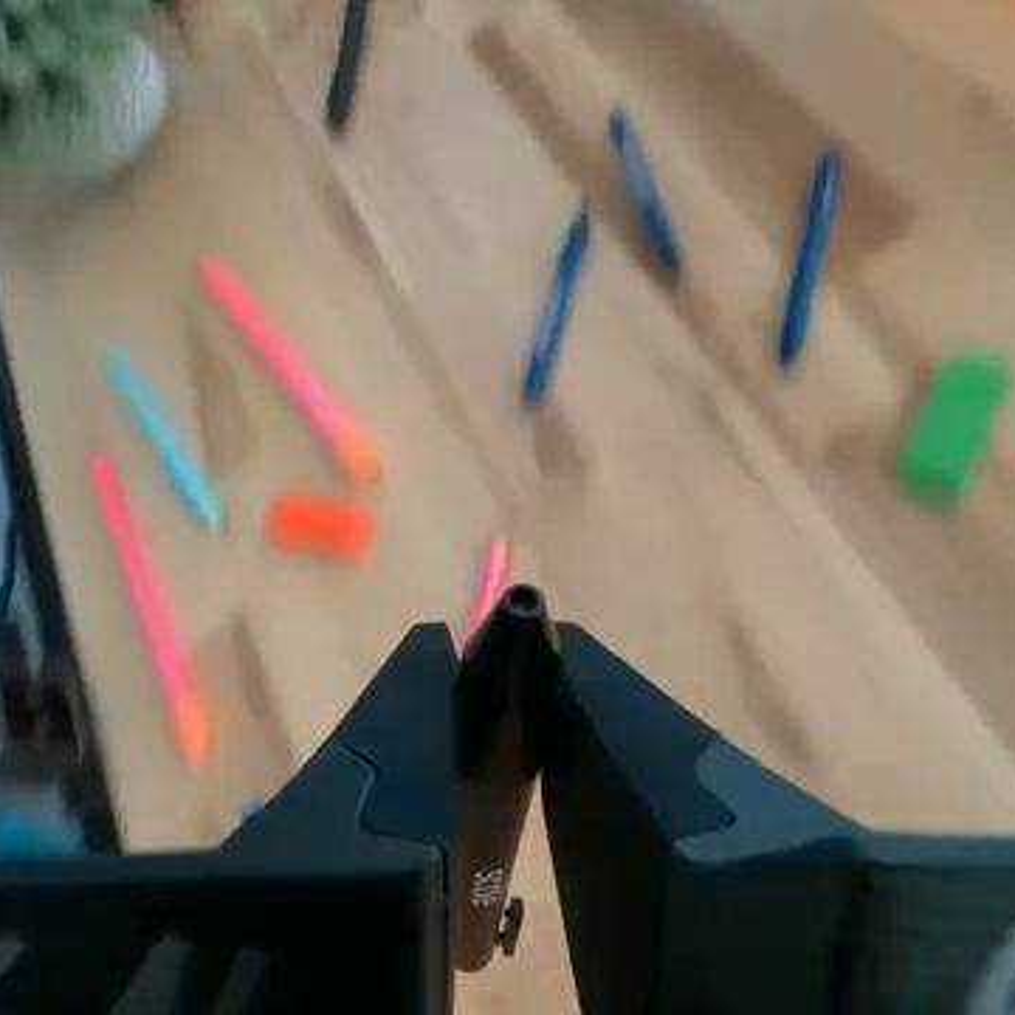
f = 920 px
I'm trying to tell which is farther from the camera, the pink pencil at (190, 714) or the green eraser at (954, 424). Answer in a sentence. The pink pencil sits farther back.
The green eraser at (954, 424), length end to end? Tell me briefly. Roughly 0.052m.
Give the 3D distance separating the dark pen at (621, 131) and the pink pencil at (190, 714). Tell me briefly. approx 0.315m
